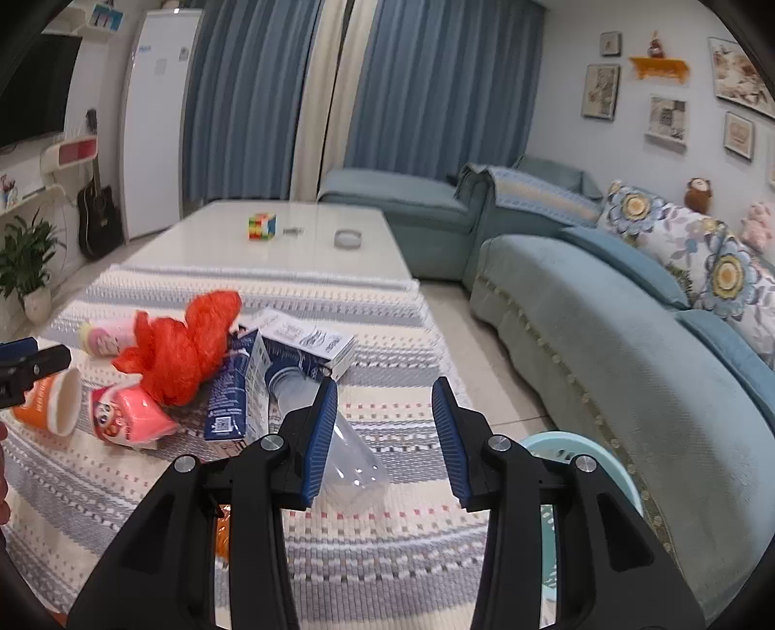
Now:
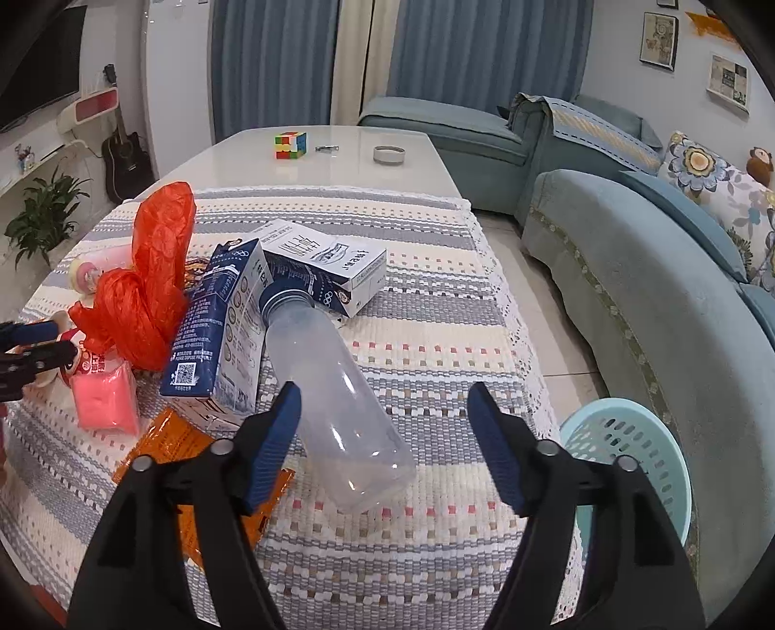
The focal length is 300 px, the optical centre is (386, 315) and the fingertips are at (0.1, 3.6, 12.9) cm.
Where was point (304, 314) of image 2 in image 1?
[303, 385]
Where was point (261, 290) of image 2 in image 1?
[265, 367]
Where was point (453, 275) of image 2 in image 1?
[405, 350]
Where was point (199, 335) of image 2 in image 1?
[230, 398]
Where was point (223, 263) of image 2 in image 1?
[235, 348]
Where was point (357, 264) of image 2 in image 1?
[335, 348]
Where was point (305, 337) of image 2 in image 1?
[307, 400]
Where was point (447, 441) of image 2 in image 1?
[408, 467]
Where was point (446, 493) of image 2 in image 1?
[411, 501]
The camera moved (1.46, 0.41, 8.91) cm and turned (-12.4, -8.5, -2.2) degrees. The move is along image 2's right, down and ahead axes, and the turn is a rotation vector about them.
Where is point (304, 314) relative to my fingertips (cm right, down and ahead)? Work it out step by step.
Same point in image 1: (303, 385)
Lens distortion: too large to triangulate
Estimated depth ≈ 17.6 cm
Right of the camera ≈ -5.0 cm
Down from the camera ≈ 0.0 cm
From the fingertips = (right, down, depth) - fingertips = (-5.0, 0.0, 17.6) - (0.1, 3.6, 12.9) = (-5.1, -3.6, 4.7) cm
Between the fingers? no
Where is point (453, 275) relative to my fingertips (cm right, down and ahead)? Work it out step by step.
Same point in image 1: (405, 350)
Lens distortion: too large to triangulate
Estimated depth ≈ 30.2 cm
Right of the camera ≈ 6.9 cm
Down from the camera ≈ -4.0 cm
From the fingertips = (right, down, depth) - fingertips = (6.9, -4.0, 30.2) - (0.1, 3.6, 12.9) = (6.8, -7.6, 17.3) cm
Between the fingers? no
